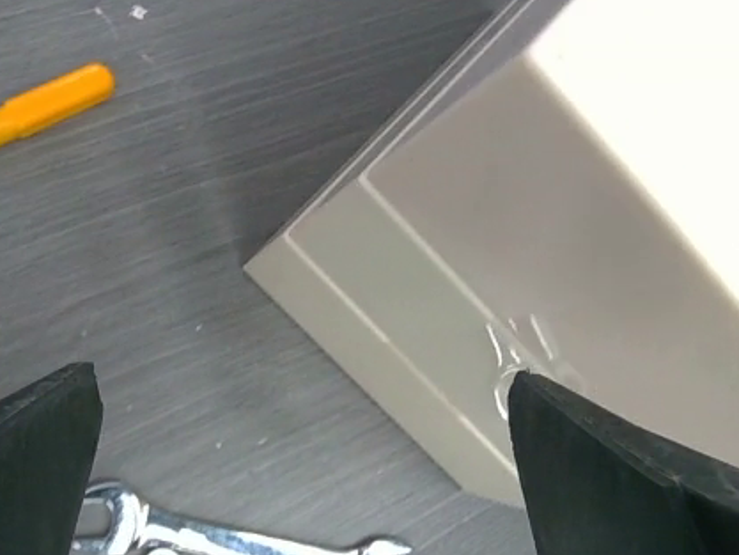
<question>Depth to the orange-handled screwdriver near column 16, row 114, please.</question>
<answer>I'd say 11.9 in.</answer>
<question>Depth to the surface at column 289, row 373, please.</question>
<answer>I'd say 13.7 in.</answer>
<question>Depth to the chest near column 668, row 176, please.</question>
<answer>I'd say 5.4 in.</answer>
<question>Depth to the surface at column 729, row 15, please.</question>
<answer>I'd say 5.9 in.</answer>
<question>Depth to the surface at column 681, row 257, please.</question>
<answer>I'd say 5.6 in.</answer>
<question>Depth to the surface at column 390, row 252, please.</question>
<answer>I'd say 8.8 in.</answer>
